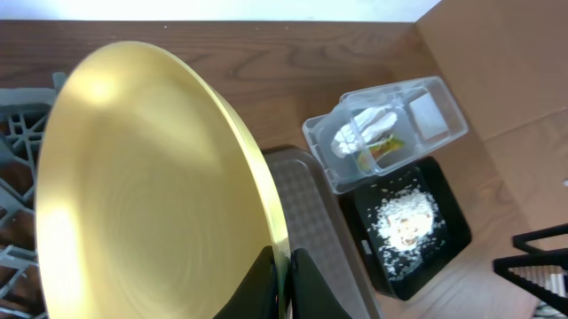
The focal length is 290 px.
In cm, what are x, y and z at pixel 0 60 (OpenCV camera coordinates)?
(-31.6, -11.0, 31.7)

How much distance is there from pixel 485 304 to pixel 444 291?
127mm

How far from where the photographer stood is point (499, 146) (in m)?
0.799

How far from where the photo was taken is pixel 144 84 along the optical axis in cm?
14.1

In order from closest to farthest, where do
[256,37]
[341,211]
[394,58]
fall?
[341,211] → [256,37] → [394,58]

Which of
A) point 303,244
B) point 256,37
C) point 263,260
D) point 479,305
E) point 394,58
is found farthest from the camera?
point 394,58

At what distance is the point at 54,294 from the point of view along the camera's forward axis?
16.4cm

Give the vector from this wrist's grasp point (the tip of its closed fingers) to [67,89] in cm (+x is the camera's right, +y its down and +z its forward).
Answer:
(-11.5, -7.1, 5.6)

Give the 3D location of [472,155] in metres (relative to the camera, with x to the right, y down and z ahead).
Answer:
(0.503, -0.012, 0.771)

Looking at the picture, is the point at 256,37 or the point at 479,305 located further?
the point at 479,305

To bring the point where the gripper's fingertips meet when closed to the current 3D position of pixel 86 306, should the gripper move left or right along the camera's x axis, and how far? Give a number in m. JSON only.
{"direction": "left", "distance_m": 0.117}

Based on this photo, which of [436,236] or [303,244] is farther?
[436,236]

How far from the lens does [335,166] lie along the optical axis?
1.609 feet

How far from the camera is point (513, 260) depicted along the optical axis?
0.295m

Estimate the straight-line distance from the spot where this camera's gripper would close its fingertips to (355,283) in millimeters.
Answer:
393

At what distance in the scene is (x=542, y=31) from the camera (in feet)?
2.231

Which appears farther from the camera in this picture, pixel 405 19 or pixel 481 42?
pixel 405 19

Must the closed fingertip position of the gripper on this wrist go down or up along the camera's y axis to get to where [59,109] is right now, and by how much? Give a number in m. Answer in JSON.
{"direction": "up", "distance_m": 0.062}

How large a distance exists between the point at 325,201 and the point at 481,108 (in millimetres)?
637

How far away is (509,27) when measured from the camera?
720 millimetres

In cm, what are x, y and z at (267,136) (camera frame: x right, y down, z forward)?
(-3.0, -3.7, 45.8)

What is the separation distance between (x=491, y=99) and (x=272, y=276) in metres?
0.931

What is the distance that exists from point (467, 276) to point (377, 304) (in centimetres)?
27.2

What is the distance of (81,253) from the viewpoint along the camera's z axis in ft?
0.570

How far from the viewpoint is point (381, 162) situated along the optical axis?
536mm

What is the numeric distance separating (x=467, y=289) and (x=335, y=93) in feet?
1.549

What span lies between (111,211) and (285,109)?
0.363m
